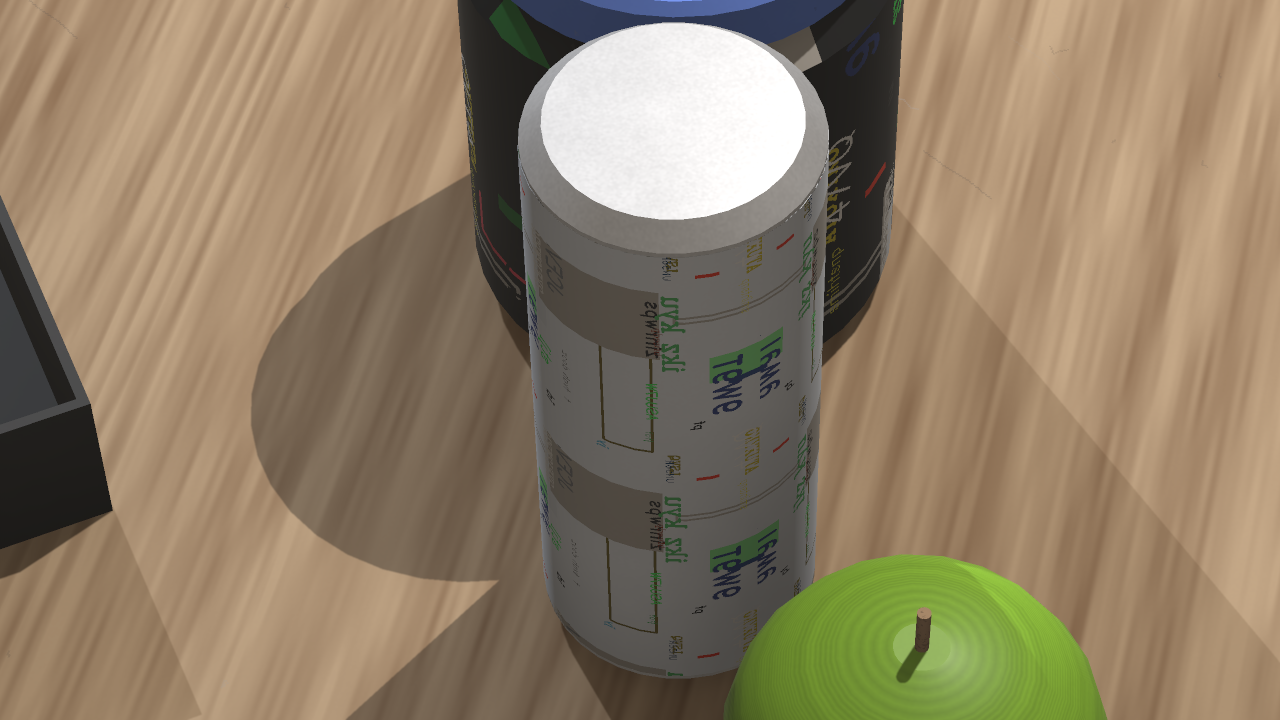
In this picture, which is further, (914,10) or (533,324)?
(914,10)

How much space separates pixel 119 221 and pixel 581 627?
151 millimetres

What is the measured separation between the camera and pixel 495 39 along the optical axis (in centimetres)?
71.8

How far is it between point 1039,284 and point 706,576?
12.8 cm

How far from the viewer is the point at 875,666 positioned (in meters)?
0.659

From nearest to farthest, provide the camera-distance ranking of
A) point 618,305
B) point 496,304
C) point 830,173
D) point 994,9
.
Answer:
point 618,305 → point 830,173 → point 496,304 → point 994,9

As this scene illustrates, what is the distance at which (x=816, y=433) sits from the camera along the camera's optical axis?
2.304 feet

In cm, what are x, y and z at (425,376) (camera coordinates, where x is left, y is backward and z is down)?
(4.4, -78.2, 0.3)

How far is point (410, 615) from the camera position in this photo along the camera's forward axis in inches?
29.33

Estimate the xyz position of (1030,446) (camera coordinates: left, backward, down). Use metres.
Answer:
(-0.079, -0.769, 0.017)

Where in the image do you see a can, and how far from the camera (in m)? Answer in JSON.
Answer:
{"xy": [675, 339], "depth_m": 0.649}

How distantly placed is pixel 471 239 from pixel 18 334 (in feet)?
0.318

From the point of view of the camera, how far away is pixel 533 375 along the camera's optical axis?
27.17 inches

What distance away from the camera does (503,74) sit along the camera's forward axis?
0.723 meters

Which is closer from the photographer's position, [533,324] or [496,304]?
[533,324]

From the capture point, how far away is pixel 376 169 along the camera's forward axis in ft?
2.684

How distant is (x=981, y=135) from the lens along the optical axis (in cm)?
82.1

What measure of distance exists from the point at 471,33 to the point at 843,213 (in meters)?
0.083
